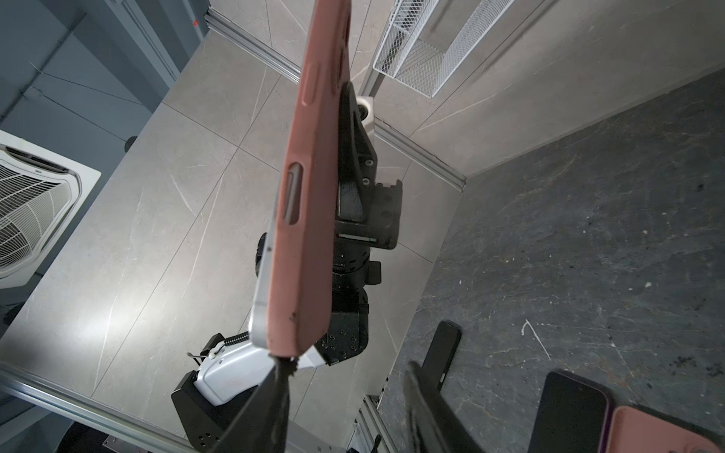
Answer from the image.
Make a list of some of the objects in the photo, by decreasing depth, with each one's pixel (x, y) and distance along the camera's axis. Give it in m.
- white metal mesh basket: [401, 55], 0.451 m
- black smartphone: [573, 415], 0.302 m

